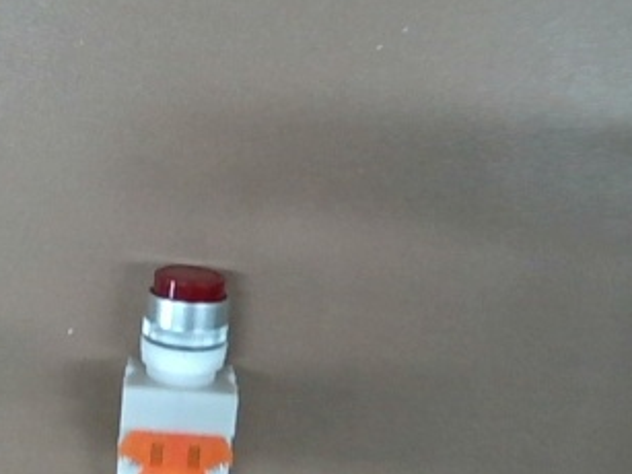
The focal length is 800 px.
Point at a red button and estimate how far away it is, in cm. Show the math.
Location: (182, 283)
Opposite edges: (153, 283), (225, 283)
Apparent size = 225 - 153 = 72 px
Actual size ≈ 2.3 cm
Depth = focal length * actual size / apparent size = 800 * 2.3 / 72 = 25.6 cm
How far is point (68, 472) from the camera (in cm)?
28.7
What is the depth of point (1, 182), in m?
0.26
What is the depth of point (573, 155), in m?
0.27
